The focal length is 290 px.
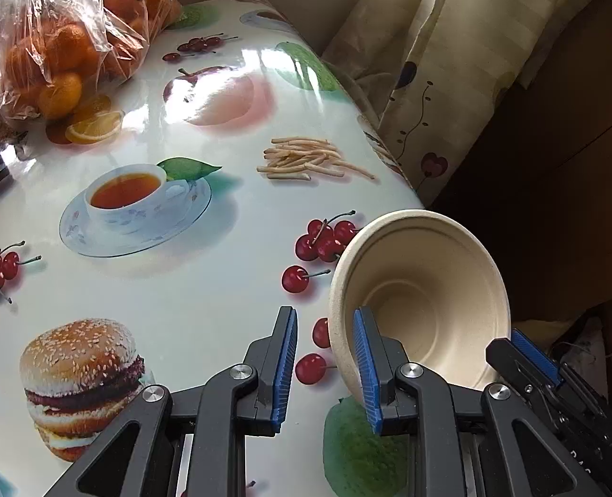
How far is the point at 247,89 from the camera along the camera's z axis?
23.5 cm

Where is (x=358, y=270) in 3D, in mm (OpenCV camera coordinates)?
(30, 12, 163)

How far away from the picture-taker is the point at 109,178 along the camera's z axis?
0.167 metres

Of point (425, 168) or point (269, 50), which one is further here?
point (425, 168)

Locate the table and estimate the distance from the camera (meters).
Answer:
[182,283], 0.162 meters

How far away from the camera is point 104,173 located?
166 mm

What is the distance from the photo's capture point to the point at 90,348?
126 mm

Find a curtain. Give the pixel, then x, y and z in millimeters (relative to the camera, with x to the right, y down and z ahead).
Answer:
(443, 41), at (167, -258, 266)

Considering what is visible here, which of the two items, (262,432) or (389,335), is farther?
(389,335)

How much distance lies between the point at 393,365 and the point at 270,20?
1.291 ft

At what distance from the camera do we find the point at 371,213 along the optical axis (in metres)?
0.222

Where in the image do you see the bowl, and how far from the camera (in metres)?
(424,283), 0.199 metres

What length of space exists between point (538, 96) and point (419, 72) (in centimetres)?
52.6

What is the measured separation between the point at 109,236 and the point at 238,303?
93 mm

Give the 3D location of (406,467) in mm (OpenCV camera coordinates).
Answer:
(69, 158, 157)

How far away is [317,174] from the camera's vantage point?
0.222 metres

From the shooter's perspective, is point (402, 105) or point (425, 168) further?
point (425, 168)

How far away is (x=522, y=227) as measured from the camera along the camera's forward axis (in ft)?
2.147

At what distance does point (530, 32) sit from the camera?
207mm

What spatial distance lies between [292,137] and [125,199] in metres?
0.139
